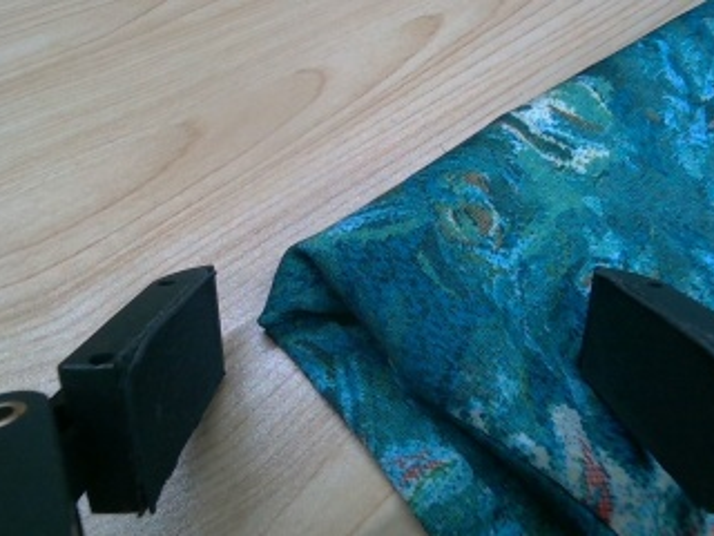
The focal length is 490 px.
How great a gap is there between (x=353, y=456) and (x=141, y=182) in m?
0.087

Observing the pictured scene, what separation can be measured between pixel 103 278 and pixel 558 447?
0.332ft

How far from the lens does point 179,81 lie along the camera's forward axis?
145 mm

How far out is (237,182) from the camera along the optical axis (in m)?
0.127

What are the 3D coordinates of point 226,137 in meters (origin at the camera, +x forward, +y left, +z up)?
(0.135, 0.036, 0.036)

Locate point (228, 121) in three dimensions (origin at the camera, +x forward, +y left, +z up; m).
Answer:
(0.137, 0.037, 0.042)

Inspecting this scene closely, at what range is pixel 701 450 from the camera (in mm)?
62

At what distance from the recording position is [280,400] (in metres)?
0.099

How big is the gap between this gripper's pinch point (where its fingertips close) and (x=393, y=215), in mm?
23

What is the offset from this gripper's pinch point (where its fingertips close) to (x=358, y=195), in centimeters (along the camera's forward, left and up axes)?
(1.3, 0.9, 2.7)

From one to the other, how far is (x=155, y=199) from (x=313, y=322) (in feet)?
0.179

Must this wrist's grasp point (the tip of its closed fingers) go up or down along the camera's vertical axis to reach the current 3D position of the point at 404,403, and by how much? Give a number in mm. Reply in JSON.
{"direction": "down", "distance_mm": 19}

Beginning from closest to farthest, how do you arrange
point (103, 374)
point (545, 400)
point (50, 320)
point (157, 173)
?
point (103, 374), point (545, 400), point (50, 320), point (157, 173)

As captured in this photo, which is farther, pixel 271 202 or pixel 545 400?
pixel 271 202

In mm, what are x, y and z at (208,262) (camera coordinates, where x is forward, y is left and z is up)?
(115, 35, 1)

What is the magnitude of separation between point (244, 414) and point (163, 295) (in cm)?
3.2

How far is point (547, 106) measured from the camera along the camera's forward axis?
0.402ft

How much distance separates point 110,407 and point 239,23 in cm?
14.0

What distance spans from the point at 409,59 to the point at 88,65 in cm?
9.9

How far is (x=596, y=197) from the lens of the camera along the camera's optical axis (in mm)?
112

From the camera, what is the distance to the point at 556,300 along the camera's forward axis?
0.093 meters

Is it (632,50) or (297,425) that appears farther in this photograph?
(632,50)

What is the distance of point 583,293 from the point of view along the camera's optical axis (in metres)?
0.095

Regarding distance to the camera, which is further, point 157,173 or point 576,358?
point 157,173

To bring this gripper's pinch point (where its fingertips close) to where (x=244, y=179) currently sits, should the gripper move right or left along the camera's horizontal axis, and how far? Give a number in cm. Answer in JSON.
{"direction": "left", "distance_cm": 3.9}

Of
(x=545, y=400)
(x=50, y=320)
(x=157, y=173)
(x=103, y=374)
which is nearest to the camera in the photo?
(x=103, y=374)

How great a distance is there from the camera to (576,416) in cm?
7.7
